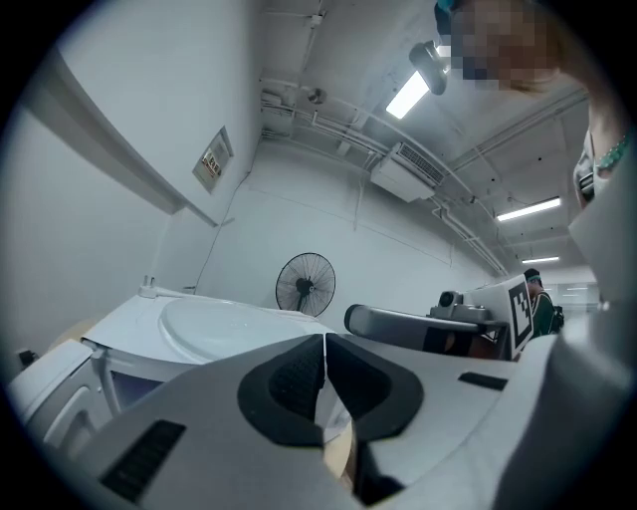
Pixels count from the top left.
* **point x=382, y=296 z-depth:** 2.15 meters
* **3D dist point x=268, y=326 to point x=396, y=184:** 2.48 meters
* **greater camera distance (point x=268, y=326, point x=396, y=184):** Point x=396, y=184
